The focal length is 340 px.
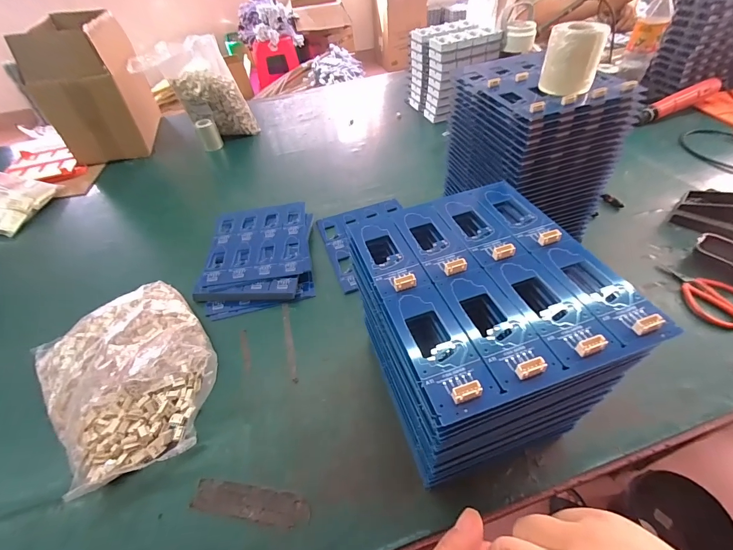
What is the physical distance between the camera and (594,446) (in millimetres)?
363

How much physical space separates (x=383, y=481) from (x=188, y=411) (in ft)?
0.805

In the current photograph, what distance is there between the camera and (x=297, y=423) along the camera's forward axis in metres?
0.402

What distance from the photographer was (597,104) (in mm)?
407

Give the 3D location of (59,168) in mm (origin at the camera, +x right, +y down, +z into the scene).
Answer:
(-726, -250, 812)

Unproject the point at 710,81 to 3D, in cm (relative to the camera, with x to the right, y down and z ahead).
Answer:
(78.7, -44.2, 78.7)

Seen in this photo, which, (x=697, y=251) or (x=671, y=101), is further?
(x=671, y=101)

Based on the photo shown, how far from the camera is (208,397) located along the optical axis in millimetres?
424

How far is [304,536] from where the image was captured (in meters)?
0.332

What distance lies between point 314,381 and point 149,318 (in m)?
0.244

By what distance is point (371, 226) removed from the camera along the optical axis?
1.010ft

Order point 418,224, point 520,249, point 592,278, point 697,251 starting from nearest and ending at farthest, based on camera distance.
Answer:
point 592,278, point 520,249, point 418,224, point 697,251

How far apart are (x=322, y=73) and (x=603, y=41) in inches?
99.56

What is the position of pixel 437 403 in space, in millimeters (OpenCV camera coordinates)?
(40, 72, 193)

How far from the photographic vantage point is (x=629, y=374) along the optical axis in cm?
40.2

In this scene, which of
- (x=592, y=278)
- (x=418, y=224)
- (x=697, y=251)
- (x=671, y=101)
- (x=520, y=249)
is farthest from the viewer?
(x=671, y=101)

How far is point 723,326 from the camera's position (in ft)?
1.428

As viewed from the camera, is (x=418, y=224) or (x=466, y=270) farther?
(x=418, y=224)

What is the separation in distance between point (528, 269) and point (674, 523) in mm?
1116

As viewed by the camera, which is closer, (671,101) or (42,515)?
(42,515)

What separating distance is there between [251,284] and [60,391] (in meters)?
0.252

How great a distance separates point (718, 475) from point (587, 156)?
102.0cm

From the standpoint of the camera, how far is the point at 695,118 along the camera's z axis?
817 millimetres
